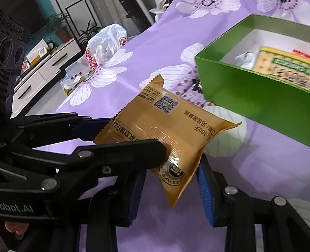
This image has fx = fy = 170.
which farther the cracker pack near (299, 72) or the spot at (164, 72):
the spot at (164, 72)
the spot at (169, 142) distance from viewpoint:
106 mm
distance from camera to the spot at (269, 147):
148 mm
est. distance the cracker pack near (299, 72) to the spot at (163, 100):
138 mm
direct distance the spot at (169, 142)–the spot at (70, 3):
2476 mm
